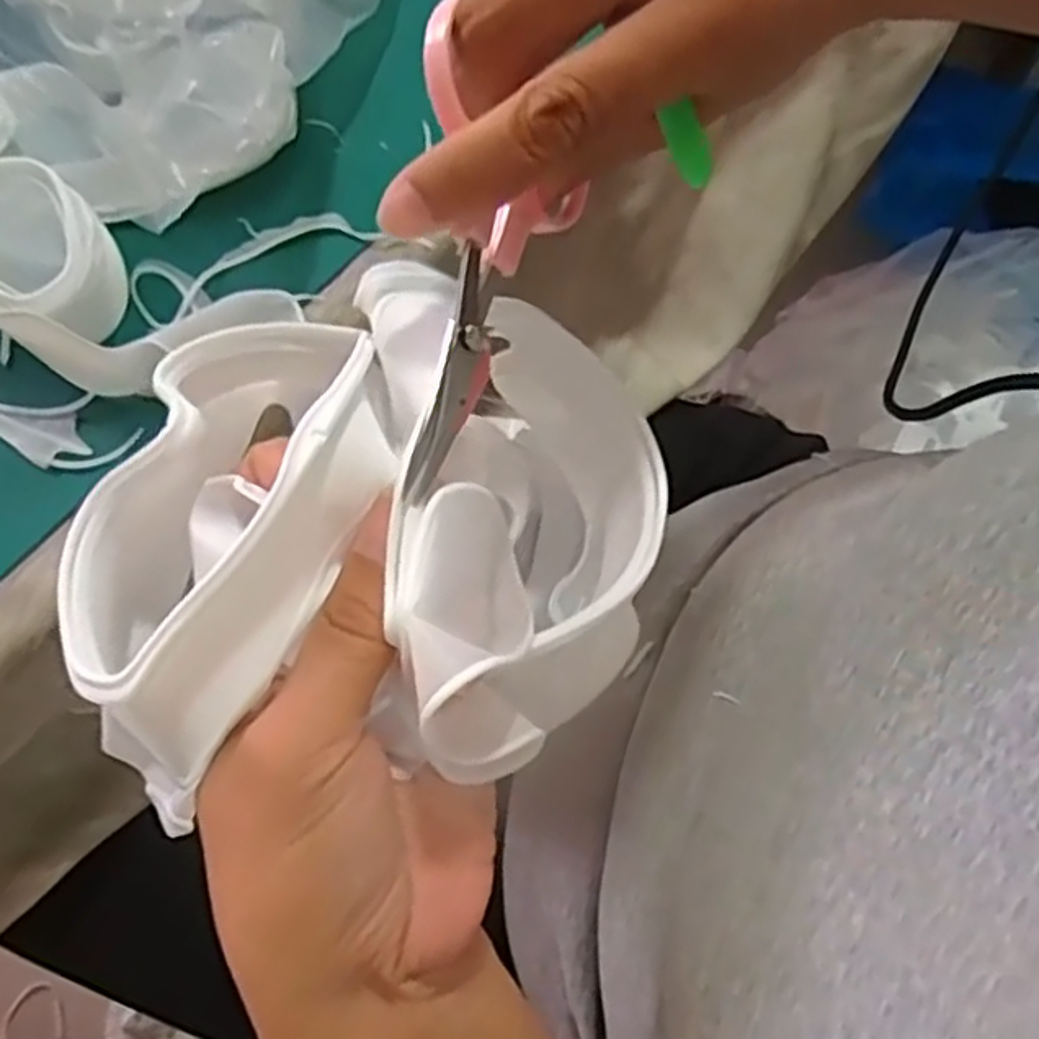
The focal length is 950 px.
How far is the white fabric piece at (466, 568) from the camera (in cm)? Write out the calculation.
Endpoints: (63, 548), (659, 548)
Actual size ~ 14.1 cm
Size in the image = 659 - 63 = 596 px
Distance from the camera = focal length * actual size / size in the image = 950 * 14.1 / 596 = 22.5 cm
